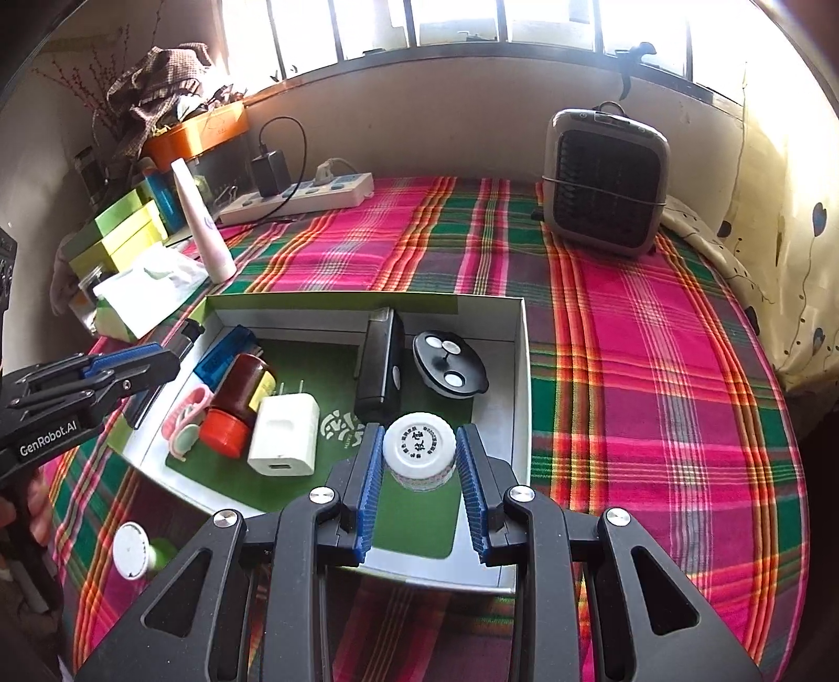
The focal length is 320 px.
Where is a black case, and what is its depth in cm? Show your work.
Location: (380, 367)
Edges: (359, 364), (399, 367)
Span in pixels = √((399 − 359)² + (367 − 364)²) = 40 px
Physical span ≈ 2.1 cm
Depth = focal length × physical span ÷ span in pixels = 320 × 2.1 ÷ 40 = 16.8 cm
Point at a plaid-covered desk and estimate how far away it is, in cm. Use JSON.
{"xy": [656, 367], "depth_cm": 17.2}
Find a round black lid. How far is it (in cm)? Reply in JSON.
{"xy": [450, 364], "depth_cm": 16.8}
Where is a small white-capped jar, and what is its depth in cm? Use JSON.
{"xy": [418, 457], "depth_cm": 10.9}
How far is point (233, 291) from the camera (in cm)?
28.2
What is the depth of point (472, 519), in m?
0.079
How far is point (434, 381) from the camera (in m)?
0.157
